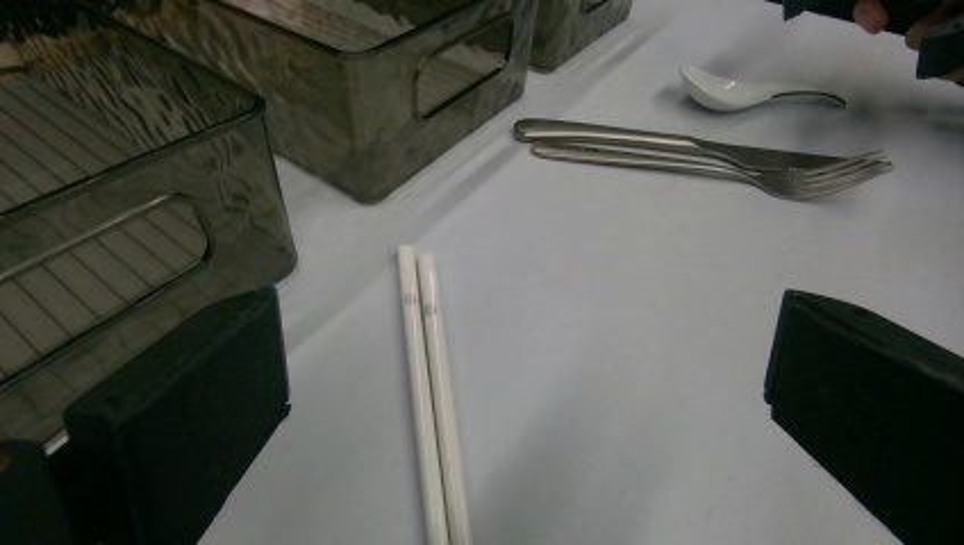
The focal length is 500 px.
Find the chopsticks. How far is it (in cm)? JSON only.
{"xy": [428, 387], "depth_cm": 18.6}
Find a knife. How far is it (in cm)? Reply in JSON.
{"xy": [669, 141], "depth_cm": 29.5}
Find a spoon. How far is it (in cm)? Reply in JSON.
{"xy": [737, 94], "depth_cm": 32.7}
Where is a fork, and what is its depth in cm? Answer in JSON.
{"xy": [737, 171], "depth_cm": 28.7}
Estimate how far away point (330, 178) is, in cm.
24.9
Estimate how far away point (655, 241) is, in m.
0.248
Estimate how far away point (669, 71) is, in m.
0.366
